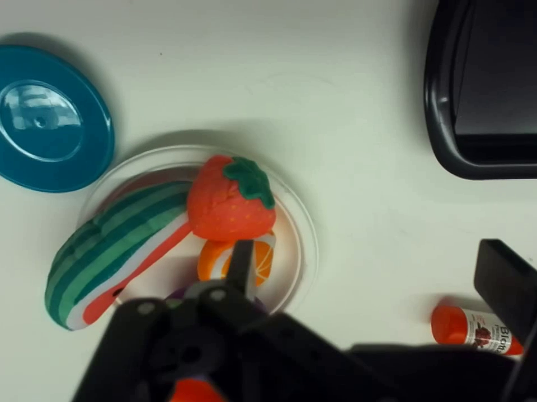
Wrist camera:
Shove the labelled red bottle @ (462, 327) toward the toy strawberry @ (231, 201): does it go left or right in this picture?
Options: left | right
left
Dragging the white plate @ (177, 161) to the left in the image: away from the centre or toward the centre?
Options: away from the centre | toward the centre
away from the centre
Where should a text box go to avoid covering the labelled red bottle @ (462, 327), left or right?
Options: left | right
left
If this photo were printed across a two-page spread, which page would the white plate @ (177, 161) be on, left or right?
Options: right | left
left
